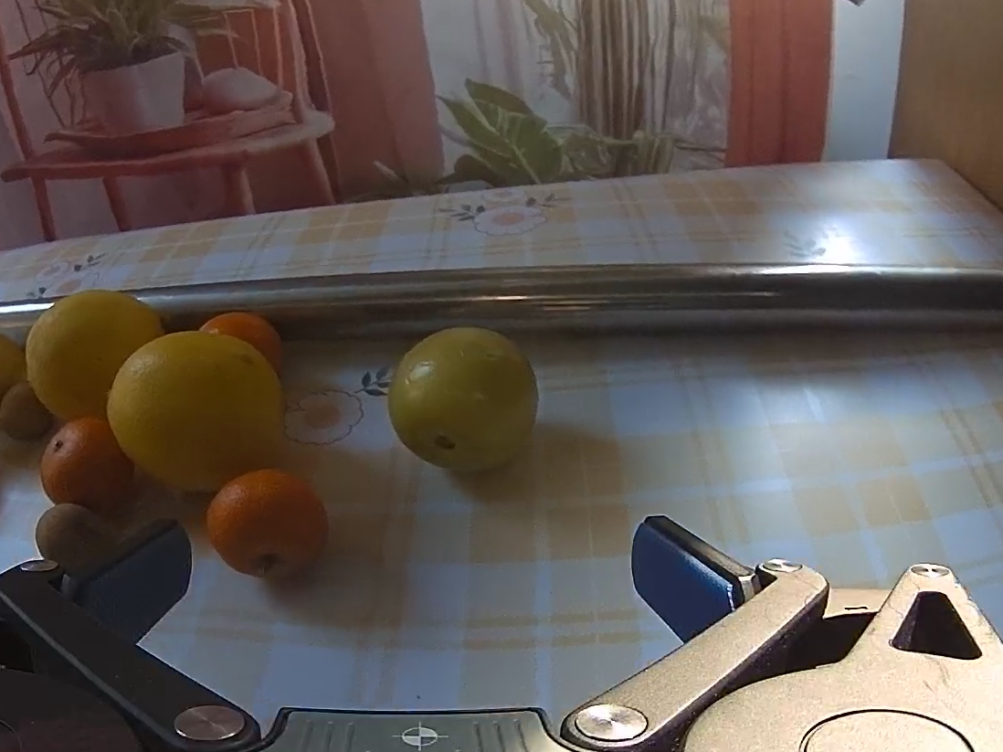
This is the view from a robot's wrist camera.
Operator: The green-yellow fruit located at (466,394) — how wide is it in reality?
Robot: 4.7 centimetres
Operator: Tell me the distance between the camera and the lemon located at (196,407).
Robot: 20.7 centimetres
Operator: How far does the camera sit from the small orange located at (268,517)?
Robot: 18.9 centimetres
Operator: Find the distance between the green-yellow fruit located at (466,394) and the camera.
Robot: 20.1 centimetres
